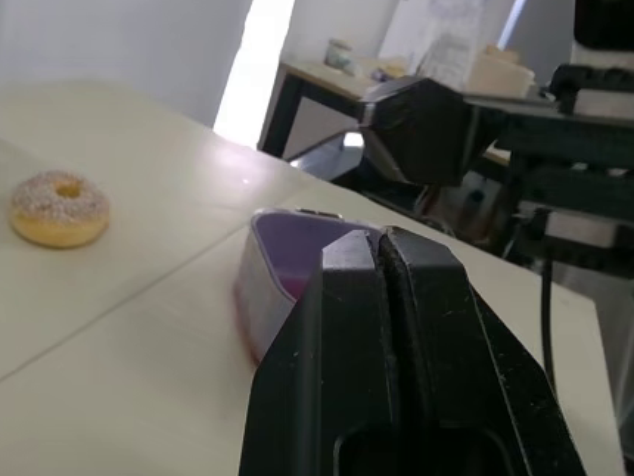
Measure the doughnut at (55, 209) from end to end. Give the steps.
True span ~ 7.7 cm
Opposite edges: (8, 209), (109, 209)
Span in the image = 109 - 8 = 101 px
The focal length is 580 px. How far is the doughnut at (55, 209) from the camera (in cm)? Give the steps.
Depth = focal length * true span / span in the image = 580 * 7.7 / 101 = 44.2 cm
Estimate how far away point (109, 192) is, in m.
0.56
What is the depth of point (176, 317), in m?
0.43
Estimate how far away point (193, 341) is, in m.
0.41
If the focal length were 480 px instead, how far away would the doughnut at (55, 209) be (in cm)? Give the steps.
Depth = focal length * true span / span in the image = 480 * 7.7 / 101 = 36.6 cm
